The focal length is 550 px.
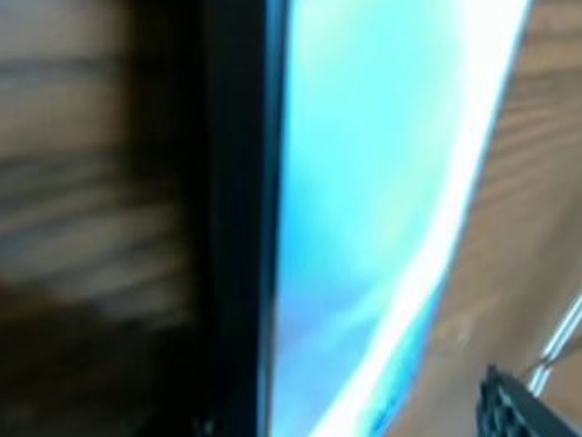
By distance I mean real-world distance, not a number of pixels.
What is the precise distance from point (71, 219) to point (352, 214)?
0.038 m

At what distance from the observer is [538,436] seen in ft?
0.223

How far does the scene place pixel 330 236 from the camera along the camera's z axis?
79 mm

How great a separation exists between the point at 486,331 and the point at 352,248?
185 millimetres

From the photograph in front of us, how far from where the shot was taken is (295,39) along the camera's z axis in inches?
2.22

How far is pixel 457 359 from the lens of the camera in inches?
9.25

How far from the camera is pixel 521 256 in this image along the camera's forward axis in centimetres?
22.5

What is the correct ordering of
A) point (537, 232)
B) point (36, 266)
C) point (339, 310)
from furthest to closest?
1. point (537, 232)
2. point (339, 310)
3. point (36, 266)

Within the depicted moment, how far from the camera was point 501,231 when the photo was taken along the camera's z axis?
0.185m

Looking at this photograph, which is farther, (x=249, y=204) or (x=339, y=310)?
(x=339, y=310)

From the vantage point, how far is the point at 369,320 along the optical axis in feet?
0.342

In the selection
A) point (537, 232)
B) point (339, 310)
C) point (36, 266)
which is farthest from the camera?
point (537, 232)

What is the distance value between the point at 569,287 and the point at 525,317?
0.093 m

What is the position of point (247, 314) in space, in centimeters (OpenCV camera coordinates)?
(-0.6, 1.3, 7.7)

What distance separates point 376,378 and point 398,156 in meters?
0.059

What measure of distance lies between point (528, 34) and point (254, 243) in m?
0.091

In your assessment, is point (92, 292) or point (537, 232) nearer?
point (92, 292)

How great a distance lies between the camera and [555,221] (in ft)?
0.785

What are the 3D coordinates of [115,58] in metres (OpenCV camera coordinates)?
(-0.017, -0.016, 0.056)

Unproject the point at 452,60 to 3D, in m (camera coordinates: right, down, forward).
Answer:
(0.025, -0.024, 0.083)

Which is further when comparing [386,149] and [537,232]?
[537,232]

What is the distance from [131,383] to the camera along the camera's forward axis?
8.4 centimetres

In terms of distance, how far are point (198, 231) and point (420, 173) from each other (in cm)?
3.9
